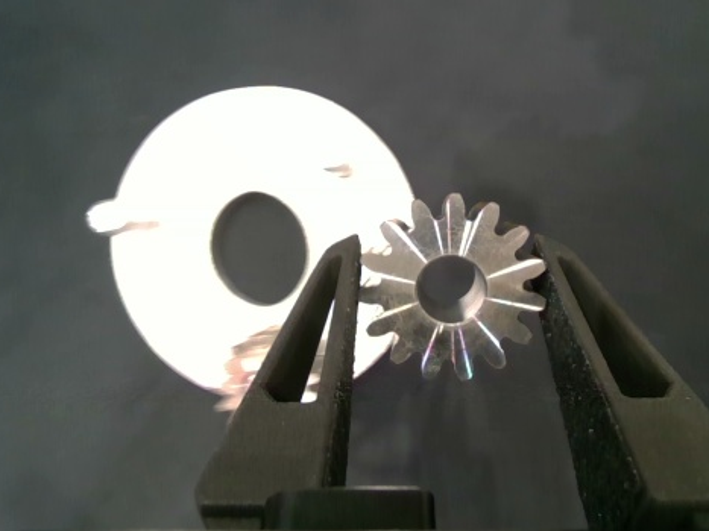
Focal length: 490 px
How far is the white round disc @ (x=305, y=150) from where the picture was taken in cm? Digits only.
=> 20.5
